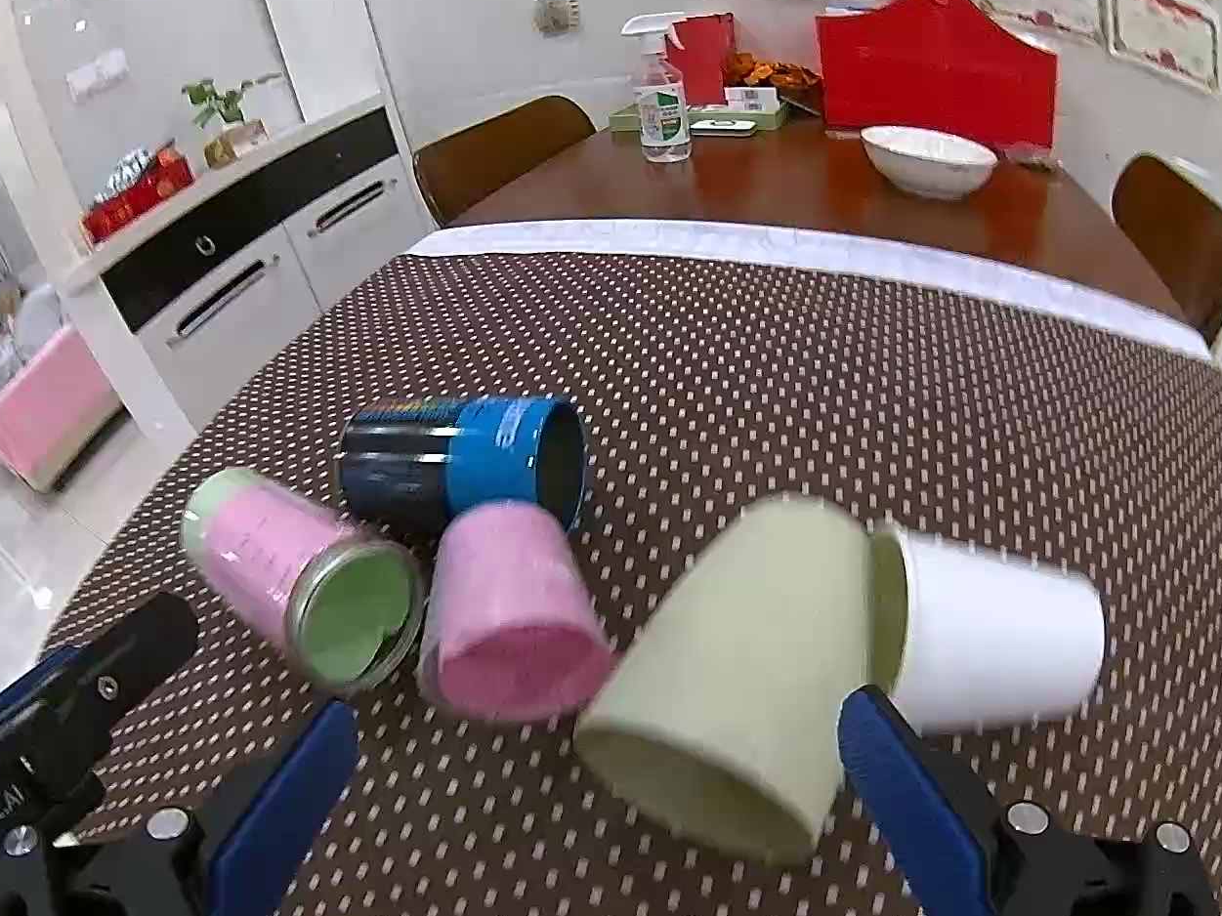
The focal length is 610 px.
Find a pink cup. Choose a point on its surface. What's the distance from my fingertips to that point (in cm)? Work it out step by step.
Where the fingertips would meet: at (603, 694), depth: about 12.9 cm
Pink cup: at (515, 670), depth: about 22.4 cm
Forward = object depth - fingertip depth = 22.4 - 12.9 = 9.5 cm
Right of the fingertips: about -3.3 cm
Down from the fingertips: about 1.8 cm
Distance = sqrt(forward^2 + right^2 + down^2) = sqrt(9.5^2 + (-3.3)^2 + 1.8^2) = 10.2 cm
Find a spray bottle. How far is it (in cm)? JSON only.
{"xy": [655, 83], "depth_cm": 62.8}
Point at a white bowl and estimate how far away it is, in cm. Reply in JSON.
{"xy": [927, 163], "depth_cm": 48.7}
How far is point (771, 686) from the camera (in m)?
0.148
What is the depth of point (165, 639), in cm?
11.8
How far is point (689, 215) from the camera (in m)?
0.540
